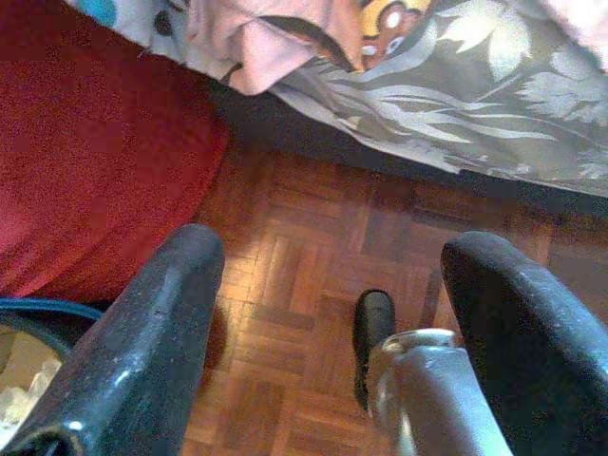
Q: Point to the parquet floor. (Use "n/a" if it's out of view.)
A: (304, 286)
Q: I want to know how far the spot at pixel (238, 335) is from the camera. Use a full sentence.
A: The distance from the camera to the spot at pixel (238, 335) is 67 centimeters.
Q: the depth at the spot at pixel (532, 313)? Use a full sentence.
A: The spot at pixel (532, 313) appears at a camera distance of 7 centimeters.
